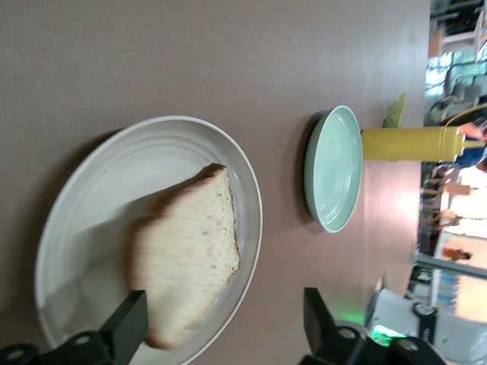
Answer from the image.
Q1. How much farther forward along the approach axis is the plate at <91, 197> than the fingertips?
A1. Counting only the direction the gripper points, the plate at <91, 197> is ahead of the jaw tips by 3.1 centimetres.

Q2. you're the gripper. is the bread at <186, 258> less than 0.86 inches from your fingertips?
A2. no

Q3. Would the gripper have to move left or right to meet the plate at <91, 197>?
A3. In the photo, the plate at <91, 197> is found to the left of the gripper.

